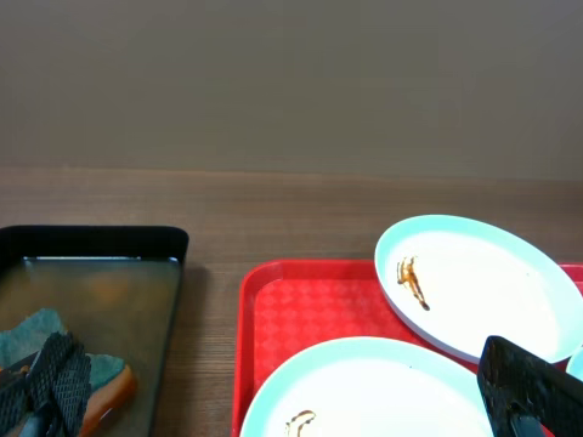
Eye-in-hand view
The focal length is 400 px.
what sideways move puts the gripper in line with the red tray near (313, 302), in inches?
1.1 in to the right or so.

How far must the jaws travel forward to reach the level of the red tray near (313, 302), in inches?
I'd say 8.5 in.

